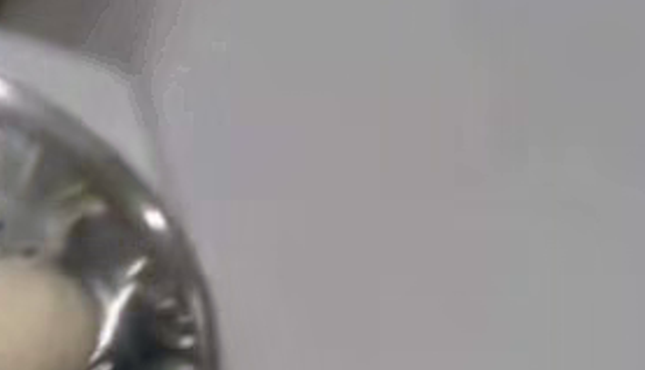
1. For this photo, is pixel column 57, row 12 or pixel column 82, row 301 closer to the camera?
Pixel column 82, row 301
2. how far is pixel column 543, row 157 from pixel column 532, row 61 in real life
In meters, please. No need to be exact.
Around 0.06 m
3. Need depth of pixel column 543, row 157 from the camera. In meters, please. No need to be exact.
Around 0.44 m
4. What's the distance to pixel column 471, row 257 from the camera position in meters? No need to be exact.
Around 0.46 m
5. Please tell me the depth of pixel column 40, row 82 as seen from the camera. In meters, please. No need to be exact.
Around 0.78 m
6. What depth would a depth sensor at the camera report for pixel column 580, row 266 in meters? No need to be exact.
Around 0.40 m
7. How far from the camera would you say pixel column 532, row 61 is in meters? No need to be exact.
Around 0.46 m
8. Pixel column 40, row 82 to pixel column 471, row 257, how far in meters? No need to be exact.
Around 0.52 m
